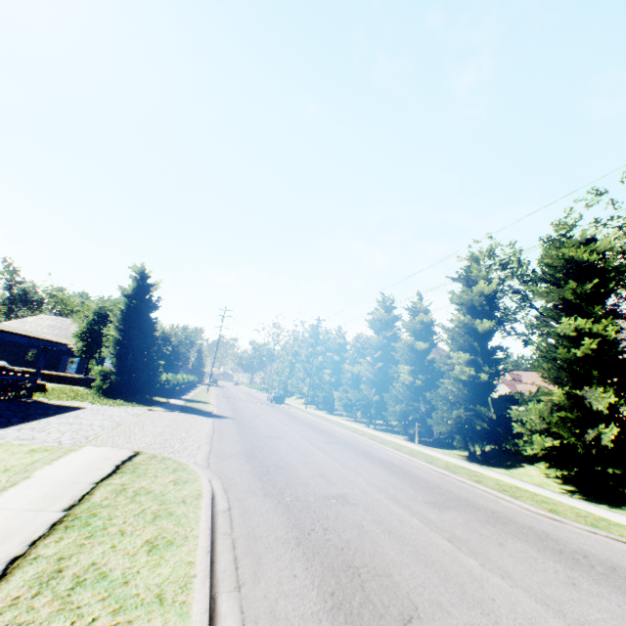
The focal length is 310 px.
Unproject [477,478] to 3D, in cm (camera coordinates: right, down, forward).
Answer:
(612, 616, 1162)

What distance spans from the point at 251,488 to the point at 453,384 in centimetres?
1394

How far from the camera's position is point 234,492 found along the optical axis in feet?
22.7

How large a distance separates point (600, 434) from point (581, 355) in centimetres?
288

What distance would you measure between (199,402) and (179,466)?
770 inches

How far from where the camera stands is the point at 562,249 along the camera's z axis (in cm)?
1298

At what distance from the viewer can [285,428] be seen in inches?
719

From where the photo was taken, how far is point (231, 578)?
12.9 feet

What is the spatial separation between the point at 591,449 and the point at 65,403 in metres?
22.8

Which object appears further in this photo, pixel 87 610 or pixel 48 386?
pixel 48 386

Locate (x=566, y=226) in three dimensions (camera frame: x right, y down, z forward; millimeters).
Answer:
(22998, -7843, 28359)

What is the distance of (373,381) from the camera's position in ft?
90.0

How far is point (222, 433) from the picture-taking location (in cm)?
1366

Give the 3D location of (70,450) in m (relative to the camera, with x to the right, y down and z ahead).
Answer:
(-6.09, 3.46, 7.88)

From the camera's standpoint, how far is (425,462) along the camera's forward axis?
13531mm

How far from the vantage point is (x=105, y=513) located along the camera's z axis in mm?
4879

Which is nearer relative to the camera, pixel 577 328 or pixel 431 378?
pixel 577 328

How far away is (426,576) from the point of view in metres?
4.59

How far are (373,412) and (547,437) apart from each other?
1440cm

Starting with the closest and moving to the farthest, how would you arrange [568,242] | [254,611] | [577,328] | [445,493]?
1. [254,611]
2. [445,493]
3. [577,328]
4. [568,242]

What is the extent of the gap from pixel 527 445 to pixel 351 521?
10502mm

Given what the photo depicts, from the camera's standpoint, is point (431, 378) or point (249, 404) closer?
point (431, 378)

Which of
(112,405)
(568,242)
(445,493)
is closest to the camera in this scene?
(445,493)
